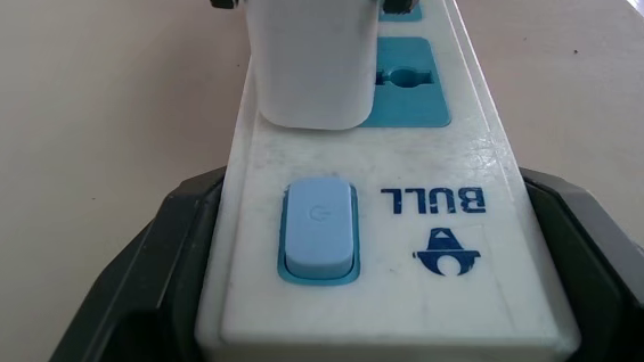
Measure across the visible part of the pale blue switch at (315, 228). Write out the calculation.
Actual size ~ 1.2 cm
Endpoints: (283, 228), (353, 228)
Apparent size = 353 - 283 = 70 px
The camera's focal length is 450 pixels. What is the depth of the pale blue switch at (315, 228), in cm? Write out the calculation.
Depth = focal length * actual size / apparent size = 450 * 1.2 / 70 = 7.7 cm
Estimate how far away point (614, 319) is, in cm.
6.1
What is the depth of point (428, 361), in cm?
6.8
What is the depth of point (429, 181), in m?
0.09
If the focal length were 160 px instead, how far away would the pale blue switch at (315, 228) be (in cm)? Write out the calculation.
Depth = focal length * actual size / apparent size = 160 * 1.2 / 70 = 2.7 cm
